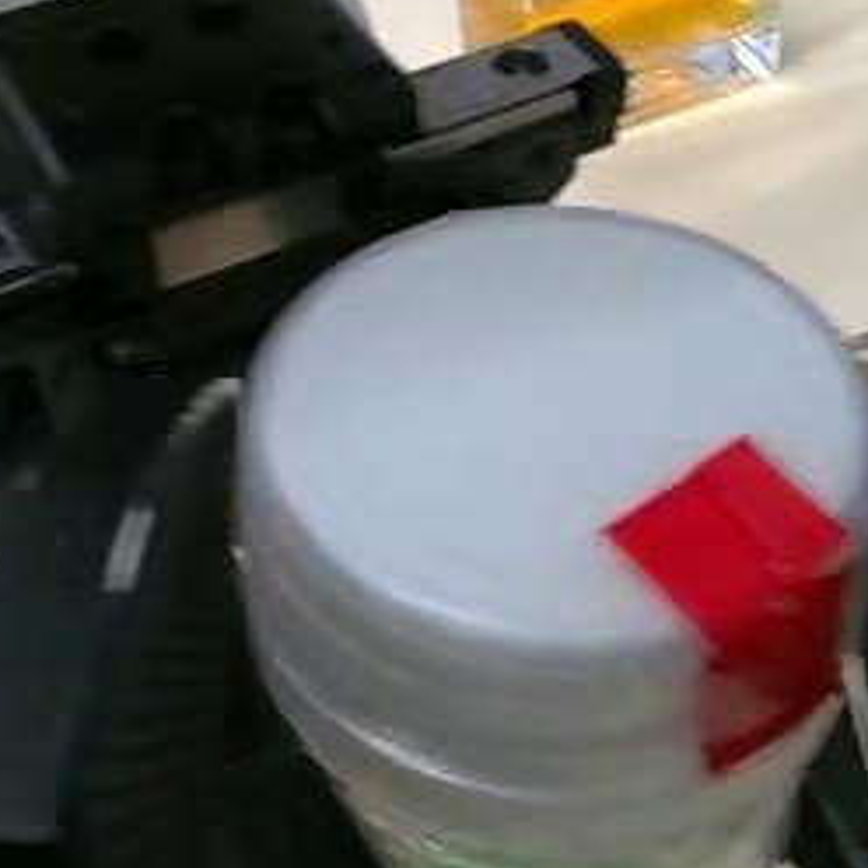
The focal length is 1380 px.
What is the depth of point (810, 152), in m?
0.399
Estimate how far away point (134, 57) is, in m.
0.131
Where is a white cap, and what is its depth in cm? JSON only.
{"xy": [505, 376], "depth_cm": 8.5}
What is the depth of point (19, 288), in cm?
12.3
